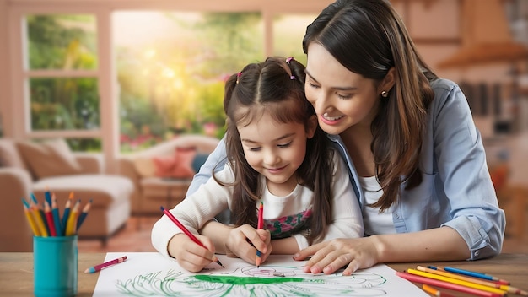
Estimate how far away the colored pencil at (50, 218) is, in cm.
86.8
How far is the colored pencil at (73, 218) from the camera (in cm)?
87.6
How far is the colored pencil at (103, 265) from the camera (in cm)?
107.9
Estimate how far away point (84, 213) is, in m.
0.898
